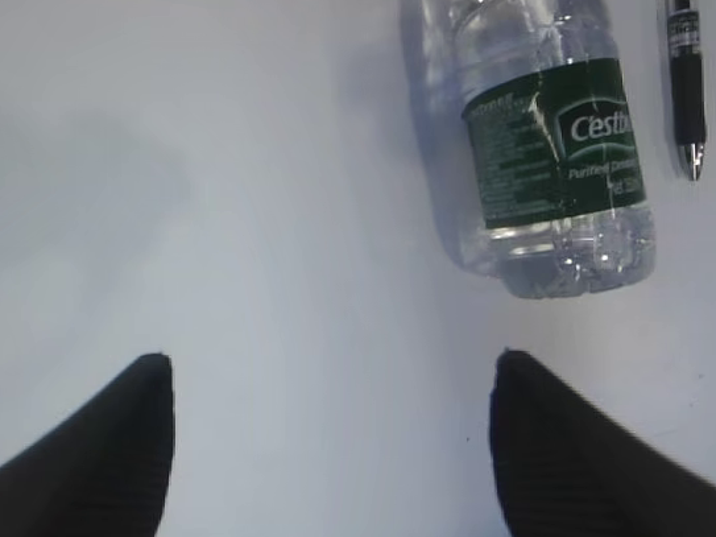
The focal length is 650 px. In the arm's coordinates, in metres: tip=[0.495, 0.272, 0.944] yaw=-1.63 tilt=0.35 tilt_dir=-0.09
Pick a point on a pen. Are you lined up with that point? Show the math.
Pen: at (692, 100)
Spot straight below the gripper: (322, 292)
Gap right in the picture: about 0.159 m
Gap up in the picture: about 0.085 m
Picture right, in the arm's axes = (cos(yaw), sin(yaw)) = (cos(-1.63), sin(-1.63)) = (-0.059, -0.998)
Picture up, in the arm's axes = (-sin(yaw), cos(yaw)) = (0.998, -0.059)
Move = gap right * picture right + gap up * picture up = 0.159 * (-0.059, -0.998) + 0.085 * (0.998, -0.059) = (0.075, -0.164) m
Target = tip + move = (0.495, 0.272) + (0.075, -0.164) = (0.570, 0.108) m
Length of the move = sqrt(0.075^2 + (-0.164)^2) = 0.180 m
Lined up (within 0.02 m)? 0.180 >= 0.02, so no
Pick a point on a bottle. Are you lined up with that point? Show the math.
Bottle: at (566, 213)
Spot straight below the gripper: (322, 292)
Gap right in the picture: about 0.087 m
Gap up in the picture: about 0.035 m
Picture right, in the arm's axes = (cos(yaw), sin(yaw)) = (cos(-1.63), sin(-1.63)) = (-0.059, -0.998)
Picture up, in the arm's axes = (-sin(yaw), cos(yaw)) = (0.998, -0.059)
Move = gap right * picture right + gap up * picture up = 0.087 * (-0.059, -0.998) + 0.035 * (0.998, -0.059) = (0.030, -0.089) m
Target = tip + move = (0.495, 0.272) + (0.030, -0.089) = (0.525, 0.183) m
Length of the move = sqrt(0.030^2 + (-0.089)^2) = 0.094 m
Lined up (within 0.02 m)? 0.094 >= 0.02, so no
